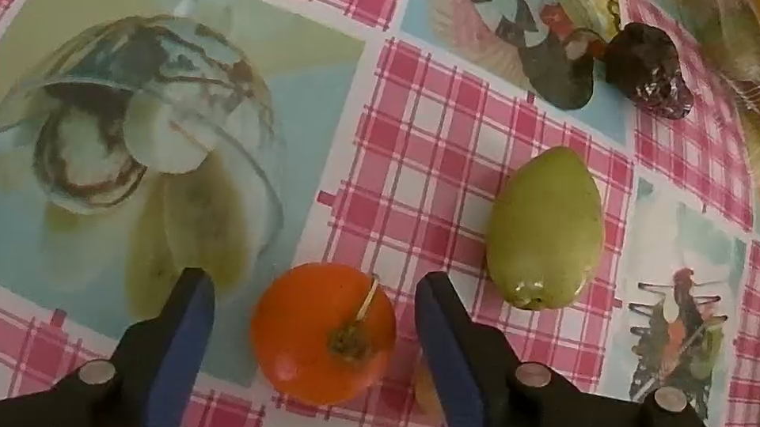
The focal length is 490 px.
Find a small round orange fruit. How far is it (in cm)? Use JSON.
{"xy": [324, 334], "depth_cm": 9.9}
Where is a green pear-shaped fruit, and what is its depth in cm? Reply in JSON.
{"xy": [543, 228], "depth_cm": 12.4}
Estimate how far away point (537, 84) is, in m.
0.18
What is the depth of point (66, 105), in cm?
13.1
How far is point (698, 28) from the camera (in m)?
0.24
